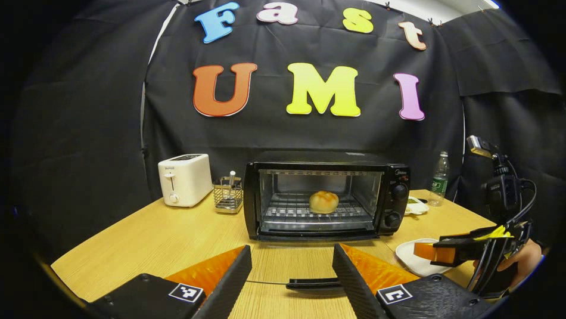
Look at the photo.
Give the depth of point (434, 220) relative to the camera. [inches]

14.8

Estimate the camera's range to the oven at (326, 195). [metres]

0.405

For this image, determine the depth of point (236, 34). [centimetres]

74.2

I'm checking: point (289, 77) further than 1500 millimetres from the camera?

no

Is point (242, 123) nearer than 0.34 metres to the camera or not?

no

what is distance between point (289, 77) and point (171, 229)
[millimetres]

786

